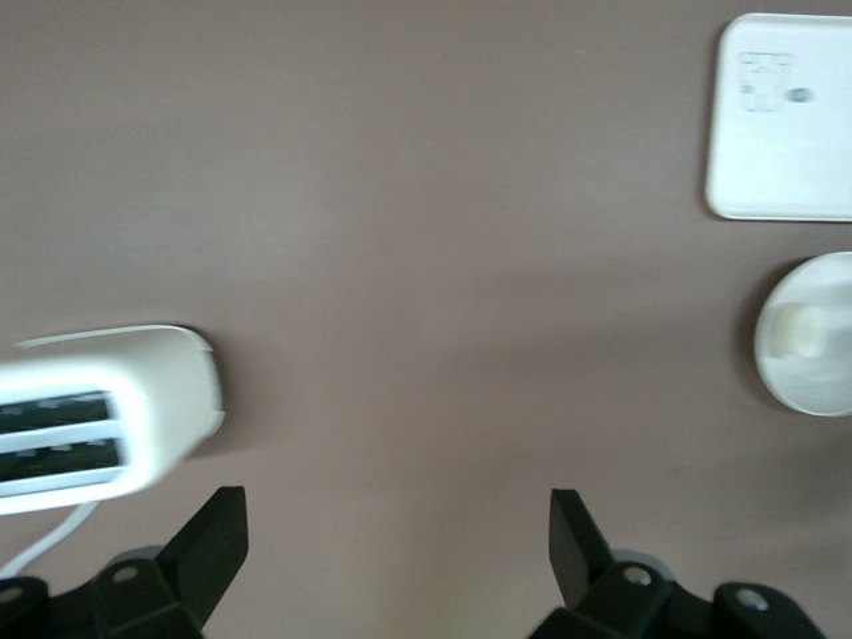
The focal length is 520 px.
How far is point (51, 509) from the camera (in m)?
0.589
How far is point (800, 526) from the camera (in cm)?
67.5
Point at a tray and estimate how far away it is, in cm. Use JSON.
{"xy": [786, 120], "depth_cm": 58.9}
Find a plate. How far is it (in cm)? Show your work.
Location: (826, 380)
Edges: (803, 264), (803, 412)
Size in pixels = 412 − 264 = 148 px
Real size ≈ 18.1 cm
Depth = focal length × real size ÷ size in pixels = 520 × 18.1 ÷ 148 = 63.6 cm
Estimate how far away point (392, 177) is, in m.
0.567
